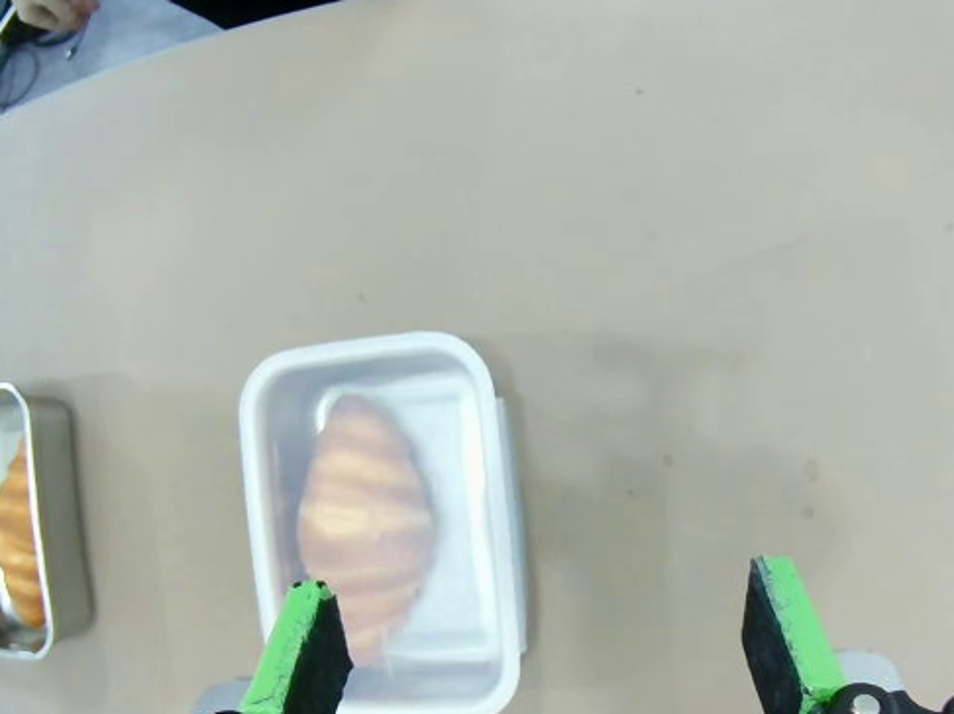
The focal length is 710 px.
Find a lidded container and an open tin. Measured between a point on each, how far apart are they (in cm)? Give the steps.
Lidded container: at (389, 522), depth ≈ 36.3 cm
Open tin: at (2, 518), depth ≈ 38.8 cm
Offset across the image ≈ 28.6 cm
Depth offset = 38.8 - 36.3 = 2.5 cm
Total distance = sqrt(offset across the image^2 + depth offset^2) = sqrt(28.6^2 + 2.5^2) = 28.7 cm
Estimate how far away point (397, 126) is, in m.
0.393
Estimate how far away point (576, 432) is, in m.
0.380
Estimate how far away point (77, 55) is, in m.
1.274
